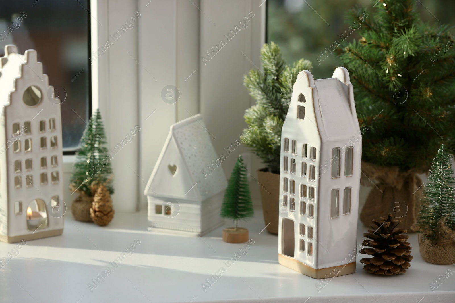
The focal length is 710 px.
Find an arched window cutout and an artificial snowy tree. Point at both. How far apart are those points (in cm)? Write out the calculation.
Arched window cutout: at (36, 215), depth ≈ 87.2 cm
Artificial snowy tree: at (270, 121), depth ≈ 86.4 cm
Difference in the image plane ≈ 30.8 cm
Depth difference = 87.2 − 86.4 = 0.8 cm
Straight-line distance = √(difference in the image plane² + depth difference²) = √(30.8² + 0.8²) = 30.8 cm
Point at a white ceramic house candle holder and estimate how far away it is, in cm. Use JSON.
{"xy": [320, 178], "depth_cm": 72.3}
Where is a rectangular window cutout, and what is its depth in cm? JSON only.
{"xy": [335, 162], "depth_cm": 75.6}
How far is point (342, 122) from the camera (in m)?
0.728
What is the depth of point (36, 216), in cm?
87.0
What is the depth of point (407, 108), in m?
0.823
